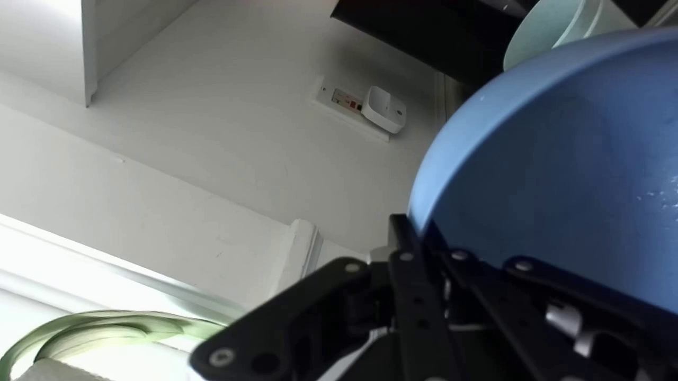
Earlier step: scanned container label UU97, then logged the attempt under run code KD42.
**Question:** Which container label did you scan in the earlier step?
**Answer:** UU97

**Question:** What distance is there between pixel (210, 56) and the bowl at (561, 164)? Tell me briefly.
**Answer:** Roughly 42.5 centimetres in a straight line.

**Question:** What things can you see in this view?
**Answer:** Blue bowl, black gripper, wall outlet with white plug, pale green cup-like container, green curved object, white wall

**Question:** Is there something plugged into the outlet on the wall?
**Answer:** Yes, a white plug or adapter is in the wall outlet.

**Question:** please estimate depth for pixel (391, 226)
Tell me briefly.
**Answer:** Around 15.9 centimetres.

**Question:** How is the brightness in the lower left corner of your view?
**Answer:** Very bright and overexposed

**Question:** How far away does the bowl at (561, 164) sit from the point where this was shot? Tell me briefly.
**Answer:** I'd say 17.3 centimetres.

